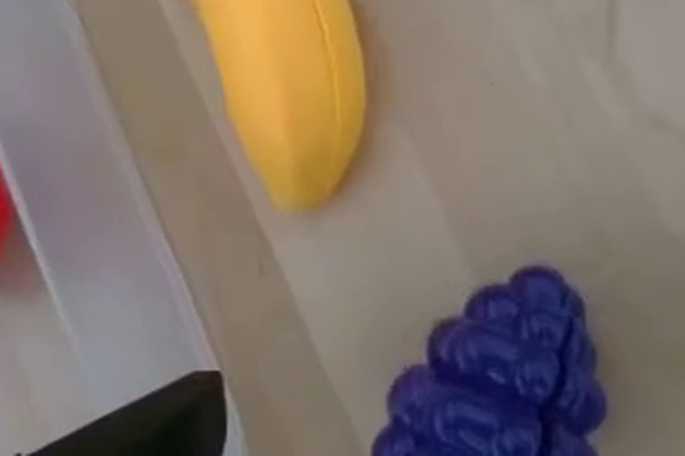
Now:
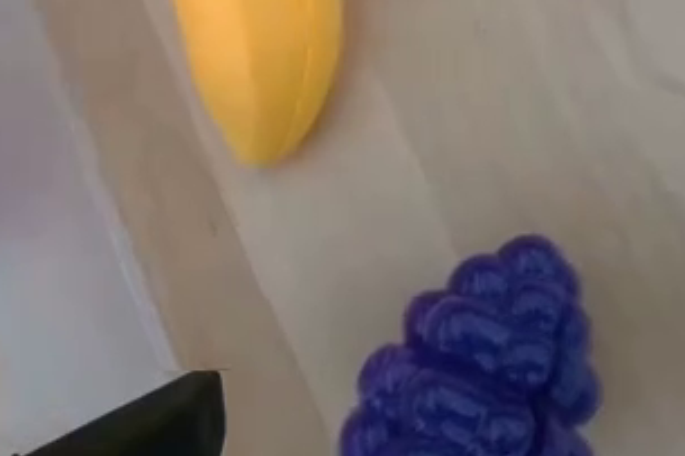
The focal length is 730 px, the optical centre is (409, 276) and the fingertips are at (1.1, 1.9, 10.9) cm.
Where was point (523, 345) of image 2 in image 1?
[531, 362]
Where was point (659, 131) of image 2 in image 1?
[650, 166]
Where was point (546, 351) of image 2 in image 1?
[552, 366]
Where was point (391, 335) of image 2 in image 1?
[417, 357]
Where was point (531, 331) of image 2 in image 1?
[537, 348]
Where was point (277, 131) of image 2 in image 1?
[313, 181]
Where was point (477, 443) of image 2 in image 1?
[492, 450]
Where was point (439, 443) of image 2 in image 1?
[459, 451]
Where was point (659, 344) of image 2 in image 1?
[660, 359]
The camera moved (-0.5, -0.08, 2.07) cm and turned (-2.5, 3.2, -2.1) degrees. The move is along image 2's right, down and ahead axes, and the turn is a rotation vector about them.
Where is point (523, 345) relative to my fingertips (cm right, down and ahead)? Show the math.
Match in image 1: (531, 362)
Lens distortion: small
With the camera's turn undone = (531, 362) rotated by (2.5, -3.2, 2.1) degrees = (486, 333)
Parallax in x = 486 - 523 = -37 px
Pixels from centre = 486 - 409 = 77 px
Depth = (focal length * move right - pixels from centre * move ahead) / parallax = (730 * (-0.5) - 77 * 2.07) / (-37) = (-365 - 159.39) / (-37) = -524.39 / (-37) = 14.2 cm
Right of the camera = (x - centre x) * depth / focal length = (523 - 409) * 14.2 / 730 = 2.2 cm
Down from the camera = (y - centre y) * depth / focal length = (345 - 276) * 14.2 / 730 = 1.3 cm
From the fingertips = (right, down, depth) - fingertips = (2.2, 1.3, 14.2) - (1.1, 1.9, 10.9) = (1.1, -0.6, 3.3) cm
Between the fingers? no
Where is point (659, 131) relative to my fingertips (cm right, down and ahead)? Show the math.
Match in image 1: (650, 166)
Lens distortion: small
With the camera's turn undone = (650, 166) rotated by (2.5, -3.2, 2.1) degrees = (612, 143)
Parallax in x = 612 - 659 = -47 px
Pixels from centre = 612 - 409 = 203 px
Depth = (focal length * move right - pixels from centre * move ahead) / parallax = (730 * (-0.5) - 203 * 2.07) / (-47) = (-365 - 420.21) / (-47) = -785.21 / (-47) = 16.7 cm
Right of the camera = (x - centre x) * depth / focal length = (659 - 409) * 16.7 / 730 = 5.7 cm
Down from the camera = (y - centre y) * depth / focal length = (131 - 276) * 16.7 / 730 = -3.3 cm
From the fingertips = (right, down, depth) - fingertips = (5.7, -3.3, 16.7) - (1.1, 1.9, 10.9) = (4.6, -5.2, 5.8) cm
Between the fingers? no
